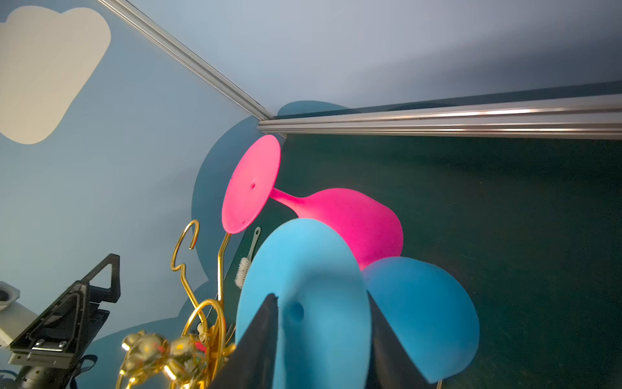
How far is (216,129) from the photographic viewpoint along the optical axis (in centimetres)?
70.4

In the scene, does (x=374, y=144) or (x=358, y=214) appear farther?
(x=374, y=144)

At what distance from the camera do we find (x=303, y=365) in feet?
0.27

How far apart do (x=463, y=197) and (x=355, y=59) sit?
0.27m

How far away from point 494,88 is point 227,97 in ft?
2.23

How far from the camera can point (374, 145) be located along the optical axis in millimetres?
500

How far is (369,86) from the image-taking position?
16.25 inches

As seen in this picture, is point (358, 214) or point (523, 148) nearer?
point (358, 214)

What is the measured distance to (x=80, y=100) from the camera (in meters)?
0.51

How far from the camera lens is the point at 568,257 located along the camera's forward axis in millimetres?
246

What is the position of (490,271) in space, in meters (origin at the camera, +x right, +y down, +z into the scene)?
(0.234, 0.115, 0.287)

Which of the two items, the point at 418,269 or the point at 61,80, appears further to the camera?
the point at 61,80

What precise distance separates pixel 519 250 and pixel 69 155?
0.88m

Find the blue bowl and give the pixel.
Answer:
(420, 310)

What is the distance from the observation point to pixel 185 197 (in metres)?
0.68

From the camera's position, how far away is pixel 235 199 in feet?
0.59

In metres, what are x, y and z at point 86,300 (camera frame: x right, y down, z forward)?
(-0.299, 0.151, 0.289)

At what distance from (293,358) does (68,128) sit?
2.357 ft
